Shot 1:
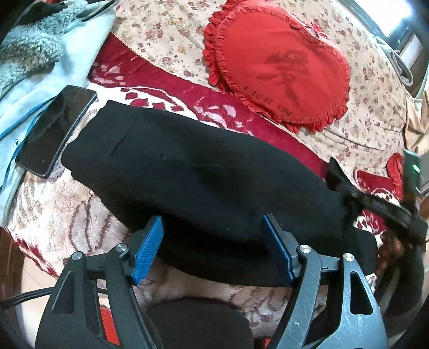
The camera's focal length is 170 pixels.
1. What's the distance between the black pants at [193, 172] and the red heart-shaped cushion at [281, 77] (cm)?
About 31.5 cm.
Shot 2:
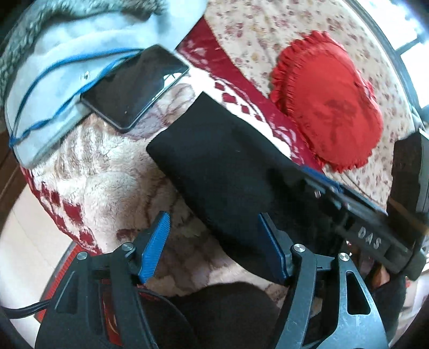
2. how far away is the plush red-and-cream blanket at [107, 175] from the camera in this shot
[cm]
About 13.4 cm.
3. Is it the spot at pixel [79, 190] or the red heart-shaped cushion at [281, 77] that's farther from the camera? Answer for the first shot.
The red heart-shaped cushion at [281, 77].
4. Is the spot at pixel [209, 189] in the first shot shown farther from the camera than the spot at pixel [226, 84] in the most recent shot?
No.
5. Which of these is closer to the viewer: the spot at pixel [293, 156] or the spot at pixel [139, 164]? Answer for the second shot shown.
The spot at pixel [139, 164].
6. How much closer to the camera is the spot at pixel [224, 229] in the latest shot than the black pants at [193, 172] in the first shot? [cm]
2.6 cm.
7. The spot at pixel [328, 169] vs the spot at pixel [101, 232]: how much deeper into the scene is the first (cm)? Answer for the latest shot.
About 36.6 cm.
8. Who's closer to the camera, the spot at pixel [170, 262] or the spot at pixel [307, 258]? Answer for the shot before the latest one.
The spot at pixel [307, 258].
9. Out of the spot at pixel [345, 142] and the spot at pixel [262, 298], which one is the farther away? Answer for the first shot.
The spot at pixel [345, 142].
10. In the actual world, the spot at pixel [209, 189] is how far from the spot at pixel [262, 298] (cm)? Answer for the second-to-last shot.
About 14.7 cm.
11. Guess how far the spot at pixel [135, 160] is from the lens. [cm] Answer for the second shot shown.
About 14.7 cm.
